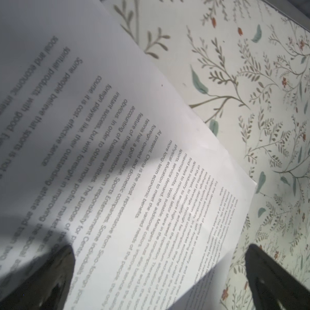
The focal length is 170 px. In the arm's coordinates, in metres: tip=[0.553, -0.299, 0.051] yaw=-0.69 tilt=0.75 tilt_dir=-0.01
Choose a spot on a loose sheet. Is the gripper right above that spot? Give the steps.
Loose sheet: pixel (179, 188)
Where the gripper would land: (130, 233)
Offset right in the picture ≈ 0.044 m
Offset up in the picture ≈ 0.025 m
Picture right, in the arm's axes = (cos(yaw), sin(yaw)) = (cos(-0.69), sin(-0.69)) = (0.771, -0.637)
Picture up, in the arm's axes = (-sin(yaw), cos(yaw)) = (0.637, 0.771)
Move = offset right × picture right + offset up × picture up = 0.044 × (0.771, -0.637) + 0.025 × (0.637, 0.771) = (0.050, -0.009) m
Target = tip + move = (0.553, -0.299) + (0.050, -0.009) = (0.603, -0.308) m
Length of the move = √(0.050² + (-0.009)²) = 0.051 m
Lined up (within 0.02 m)? 0.051 ≥ 0.02, so no
